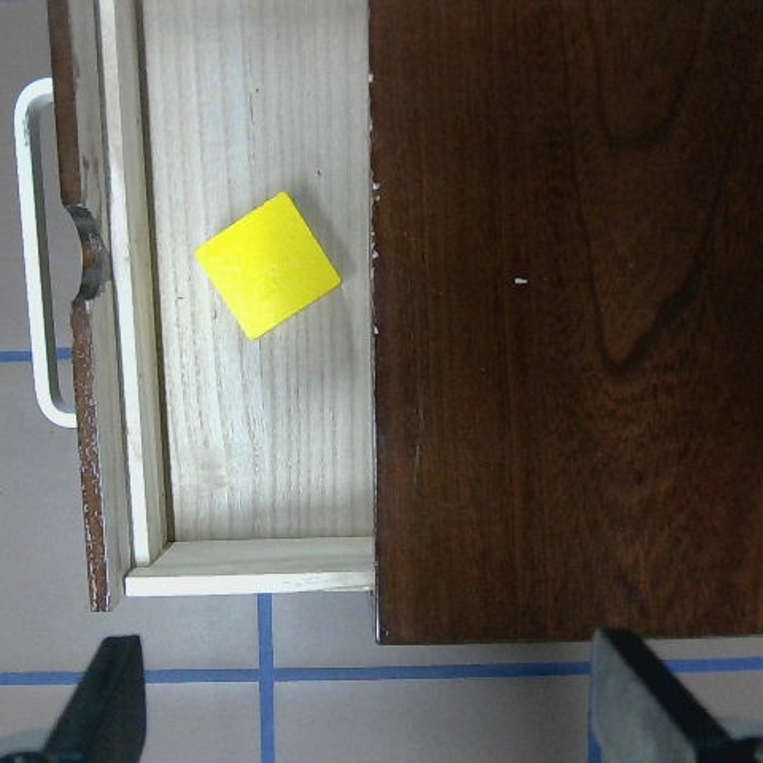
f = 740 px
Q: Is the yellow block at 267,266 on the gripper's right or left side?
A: Hmm, left.
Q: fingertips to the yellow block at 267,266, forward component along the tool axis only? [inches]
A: Around 7 in forward.
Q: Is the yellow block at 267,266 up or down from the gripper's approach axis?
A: Go up.
